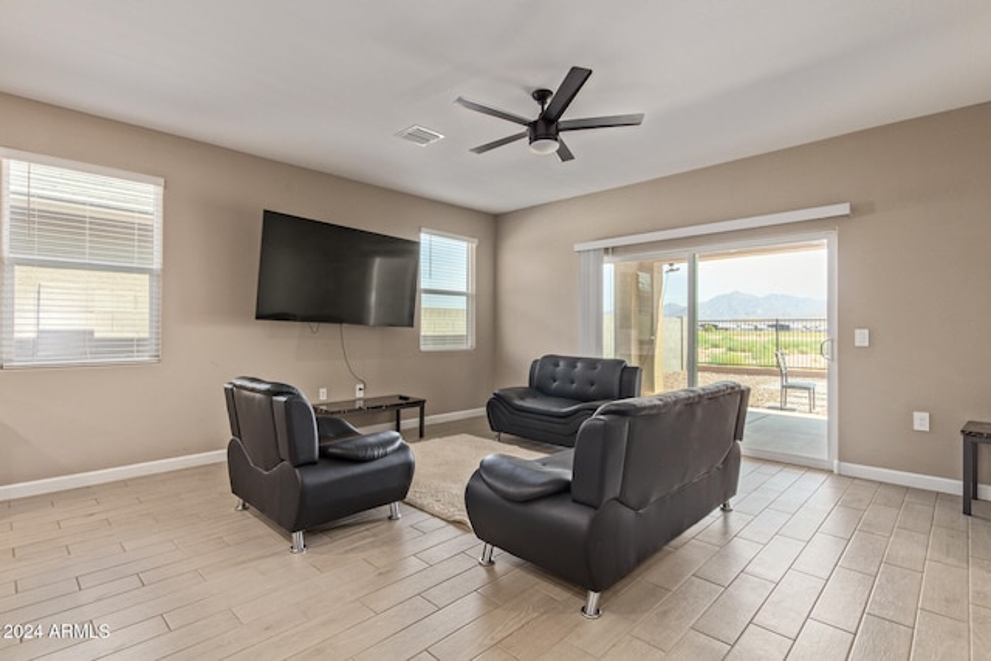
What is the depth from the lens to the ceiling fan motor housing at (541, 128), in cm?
314.5
